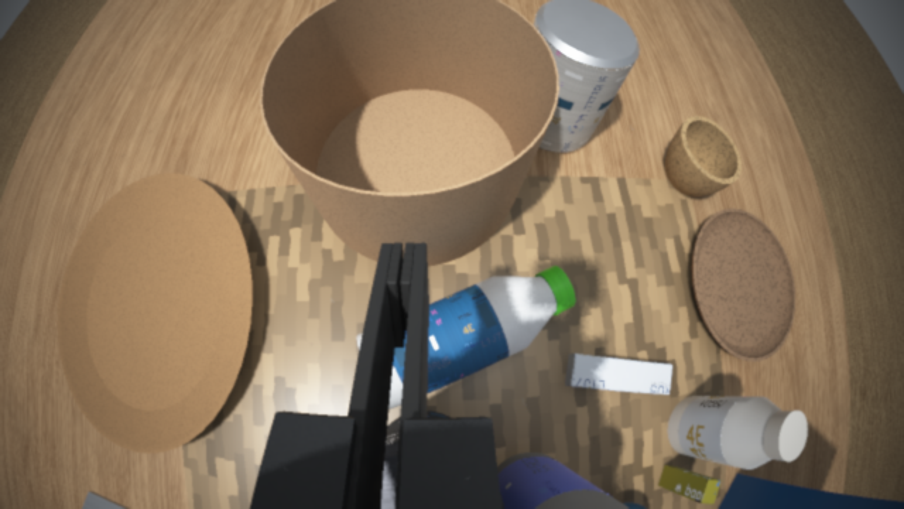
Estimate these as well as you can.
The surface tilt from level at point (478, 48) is 90 deg.
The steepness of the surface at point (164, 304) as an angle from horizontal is 0 deg.
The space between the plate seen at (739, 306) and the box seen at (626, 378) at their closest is 4.5cm.
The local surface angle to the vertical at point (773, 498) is 0 deg.
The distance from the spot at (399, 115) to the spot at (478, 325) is 19.3cm.
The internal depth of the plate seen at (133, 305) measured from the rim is 1.5cm.
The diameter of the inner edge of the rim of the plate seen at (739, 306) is 13.1cm.
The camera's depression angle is 73 deg.
